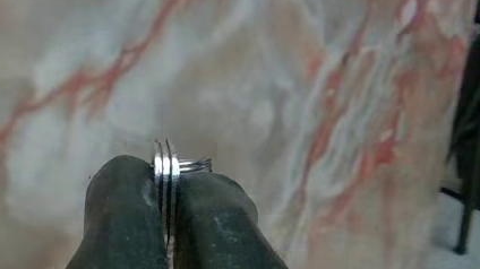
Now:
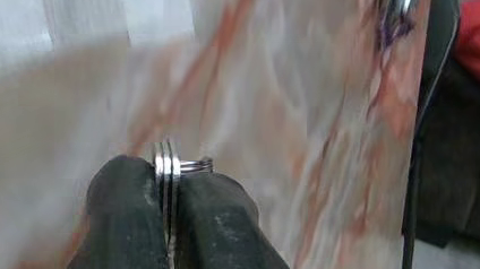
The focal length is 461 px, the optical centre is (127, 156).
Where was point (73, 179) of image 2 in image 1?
[116, 21]
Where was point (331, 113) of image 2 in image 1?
[352, 28]
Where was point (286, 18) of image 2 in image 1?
out of view
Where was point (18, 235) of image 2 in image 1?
[78, 51]
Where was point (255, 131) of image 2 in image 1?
[269, 24]
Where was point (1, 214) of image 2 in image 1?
[68, 32]
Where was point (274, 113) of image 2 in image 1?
[289, 13]
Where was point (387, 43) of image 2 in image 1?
out of view
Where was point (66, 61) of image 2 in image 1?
out of view
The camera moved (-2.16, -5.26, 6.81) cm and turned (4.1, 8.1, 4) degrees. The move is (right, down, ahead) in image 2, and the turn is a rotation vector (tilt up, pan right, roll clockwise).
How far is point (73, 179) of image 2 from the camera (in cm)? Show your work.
Match in image 1: (116, 21)
Lens distortion: small
Without the rotation = (116, 21) rotated by (-4.1, -8.1, -4) degrees = (43, 58)
Shift in y = 58 - 179 = -121 px
Pixels from centre = 58 - 156 = -98 px
Depth = (focal length * move down - pixels from centre * move ahead) / shift = (461 * (-5.26) - (-98) * 6.81) / (-121) = (-2424.86 - (-667.38)) / (-121) = -1757.48 / (-121) = 14.5 cm
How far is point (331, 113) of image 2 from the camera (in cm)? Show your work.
Match in image 1: (352, 28)
Lens distortion: small
Without the rotation = (352, 28) rotated by (-4.1, -8.1, -4) degrees = (265, 57)
Shift in x = 265 - 331 = -66 px
Pixels from centre = 265 - 127 = 138 px
Depth = (focal length * move right - pixels from centre * move ahead) / shift = (461 * (-2.16) - 138 * 6.81) / (-66) = (-995.76 - 939.78) / (-66) = -1935.54 / (-66) = 29.3 cm
